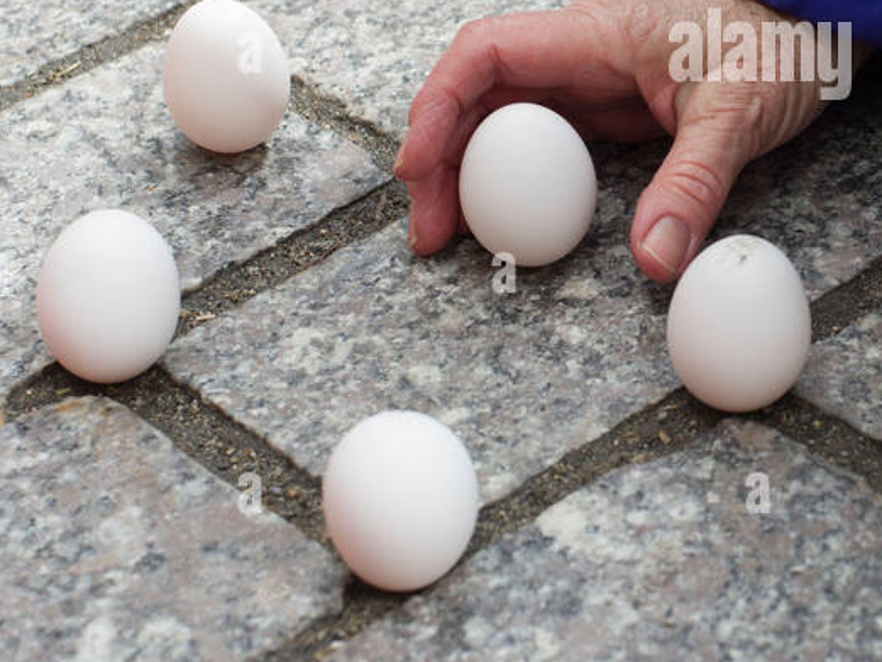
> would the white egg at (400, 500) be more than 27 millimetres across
Yes.
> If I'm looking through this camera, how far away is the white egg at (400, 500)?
Approximately 1.065 metres.
